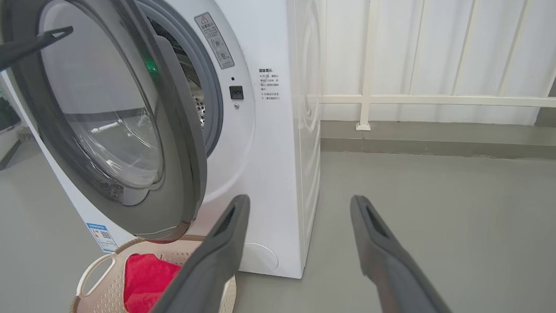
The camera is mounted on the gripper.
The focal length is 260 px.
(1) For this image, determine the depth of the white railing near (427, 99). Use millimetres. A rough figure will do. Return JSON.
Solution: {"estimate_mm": 1212}
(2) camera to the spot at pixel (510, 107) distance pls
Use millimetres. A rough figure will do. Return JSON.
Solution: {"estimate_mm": 1182}
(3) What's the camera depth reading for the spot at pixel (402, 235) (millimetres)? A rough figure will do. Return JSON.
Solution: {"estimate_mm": 723}
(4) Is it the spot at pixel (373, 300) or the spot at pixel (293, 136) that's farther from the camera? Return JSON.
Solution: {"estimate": "spot at pixel (373, 300)"}
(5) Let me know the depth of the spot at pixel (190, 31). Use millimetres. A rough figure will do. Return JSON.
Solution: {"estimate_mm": 418}
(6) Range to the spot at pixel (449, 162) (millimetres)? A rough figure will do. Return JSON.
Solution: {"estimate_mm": 1094}
